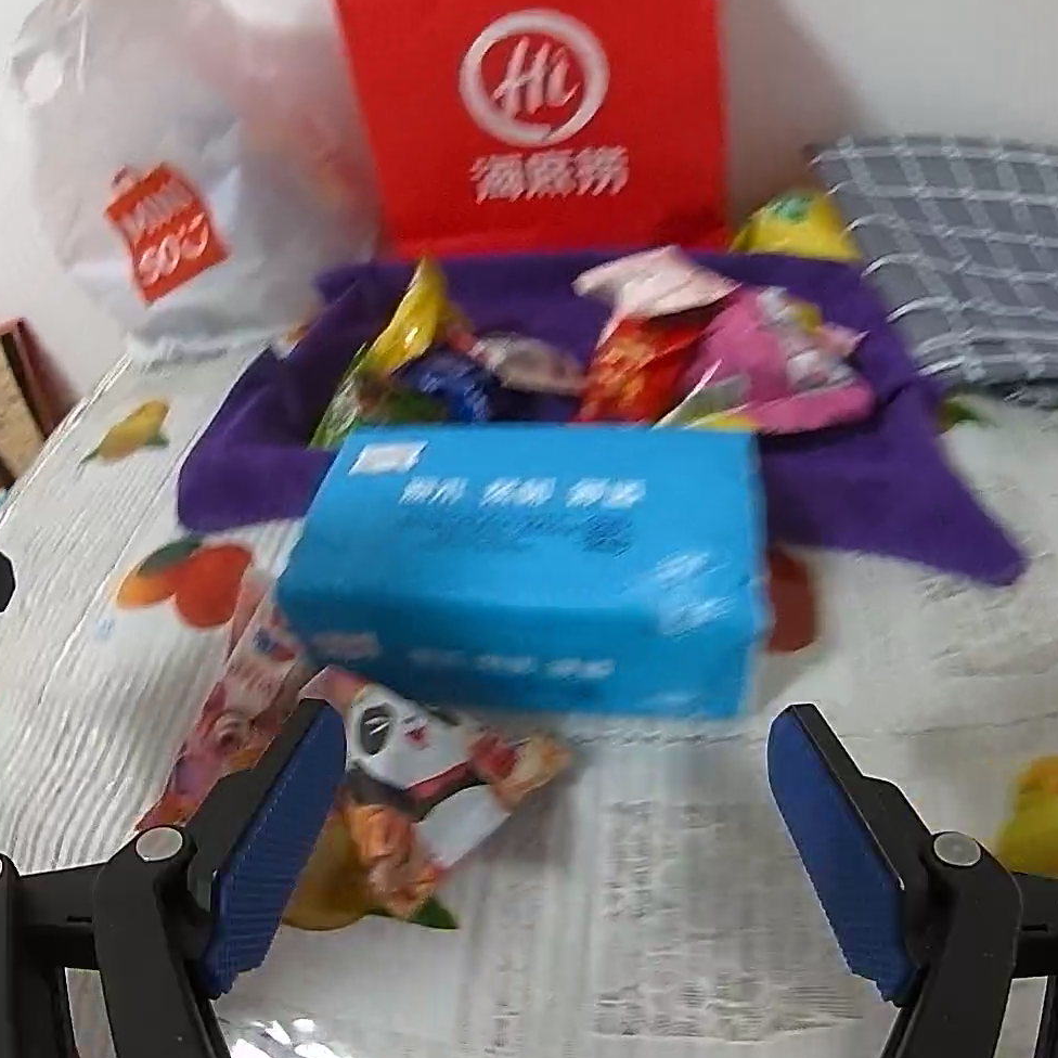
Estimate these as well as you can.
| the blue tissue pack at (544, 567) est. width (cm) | 10 |
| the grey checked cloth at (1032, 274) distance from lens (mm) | 338 |
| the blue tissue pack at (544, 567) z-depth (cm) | 19 |
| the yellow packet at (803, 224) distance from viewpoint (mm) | 386 |
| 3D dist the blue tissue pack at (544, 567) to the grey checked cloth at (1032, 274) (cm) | 40 |
